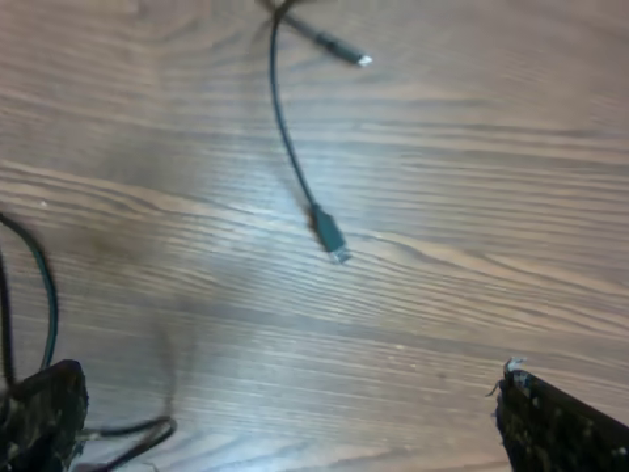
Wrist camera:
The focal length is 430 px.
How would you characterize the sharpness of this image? The image is somewhat blurry and lacks fine detail.
is the plug located at (330, 239) further away than 500 mm from cam
Yes or no? no
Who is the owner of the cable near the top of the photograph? The photograph cannot show that.
Estimate the real-world distance between point (76, 408) and the plug located at (330, 239). [millimetres] Answer in a sentence. It's about 229 mm.
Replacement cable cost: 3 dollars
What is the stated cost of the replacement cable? The stated cost of the replacement cable is 3 dollars.
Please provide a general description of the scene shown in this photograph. A wooden surface with visible grain is seen from above, with a dark cable lying on it near the top and its connector ends visible. More dark cable appears at the left side. Dark, worn-looking gripper fingers are visible at the lower left and lower right corners.
How far back from the lens is point (210, 98)? [millimetres] Tell me briefly. About 294 mm from the camera.
